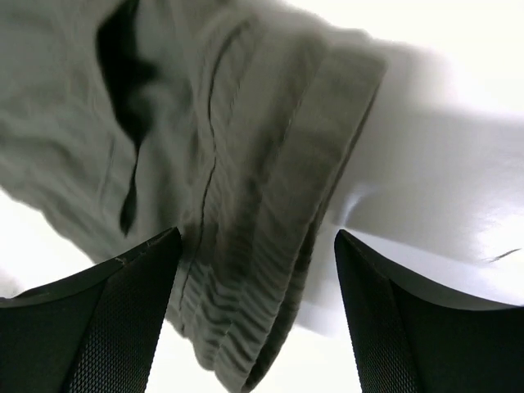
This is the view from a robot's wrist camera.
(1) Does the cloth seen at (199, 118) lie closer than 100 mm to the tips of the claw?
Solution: yes
